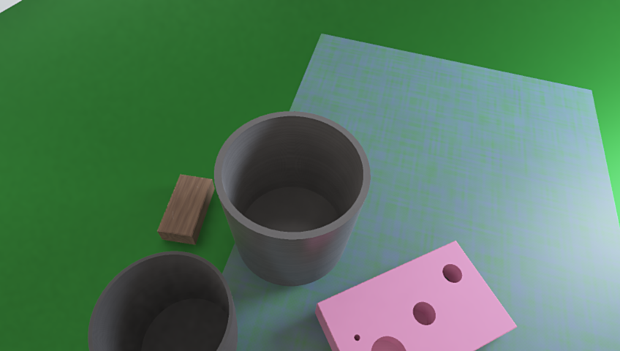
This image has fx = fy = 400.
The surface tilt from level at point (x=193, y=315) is 0 deg.
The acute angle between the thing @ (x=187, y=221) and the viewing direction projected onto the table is 4 deg.
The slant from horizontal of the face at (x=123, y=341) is 86 deg.
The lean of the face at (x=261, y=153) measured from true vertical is 3 deg.
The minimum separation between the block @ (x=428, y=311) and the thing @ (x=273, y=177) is 0.022 m.
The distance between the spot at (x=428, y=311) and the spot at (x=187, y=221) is 0.204 m.
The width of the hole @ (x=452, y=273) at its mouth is 0.015 m.
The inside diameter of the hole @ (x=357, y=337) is 0.004 m.
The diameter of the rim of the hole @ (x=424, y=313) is 0.017 m.
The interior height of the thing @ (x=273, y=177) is 0.091 m.
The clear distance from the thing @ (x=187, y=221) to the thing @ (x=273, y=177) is 0.029 m.
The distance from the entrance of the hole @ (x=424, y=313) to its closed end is 0.022 m.
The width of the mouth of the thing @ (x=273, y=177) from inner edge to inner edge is 0.096 m.
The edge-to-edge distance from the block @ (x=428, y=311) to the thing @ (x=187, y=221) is 0.115 m.
